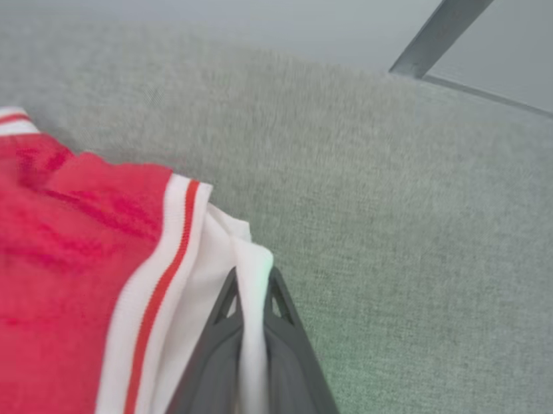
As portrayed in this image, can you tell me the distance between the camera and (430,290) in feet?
0.52

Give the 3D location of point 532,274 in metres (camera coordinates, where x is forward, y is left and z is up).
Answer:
(0.173, -0.129, -0.034)

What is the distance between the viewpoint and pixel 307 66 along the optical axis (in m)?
0.18

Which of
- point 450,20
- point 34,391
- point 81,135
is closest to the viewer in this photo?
point 34,391

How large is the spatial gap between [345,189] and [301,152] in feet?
0.09

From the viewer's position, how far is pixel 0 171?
12.5 centimetres

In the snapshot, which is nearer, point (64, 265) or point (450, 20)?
point (64, 265)

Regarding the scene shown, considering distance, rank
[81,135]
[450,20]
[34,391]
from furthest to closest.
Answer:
[450,20]
[81,135]
[34,391]

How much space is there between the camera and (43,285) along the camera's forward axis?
117 millimetres

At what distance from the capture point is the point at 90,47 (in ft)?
0.53

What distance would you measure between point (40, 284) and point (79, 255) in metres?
0.02

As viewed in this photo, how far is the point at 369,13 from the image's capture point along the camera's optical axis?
12.23 inches

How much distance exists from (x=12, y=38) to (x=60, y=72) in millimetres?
34

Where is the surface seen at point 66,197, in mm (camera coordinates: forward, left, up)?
(127, 86, 4)

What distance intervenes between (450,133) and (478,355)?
0.366 ft

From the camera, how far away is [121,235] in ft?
0.42

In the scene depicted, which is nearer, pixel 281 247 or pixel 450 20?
pixel 281 247

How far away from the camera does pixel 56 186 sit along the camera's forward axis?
0.13m

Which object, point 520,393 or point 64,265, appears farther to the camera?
point 520,393

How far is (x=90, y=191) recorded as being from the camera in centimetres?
12.8

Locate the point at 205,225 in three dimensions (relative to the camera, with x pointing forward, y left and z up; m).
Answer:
(0.133, 0.029, -0.008)

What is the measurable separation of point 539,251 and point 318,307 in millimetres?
124
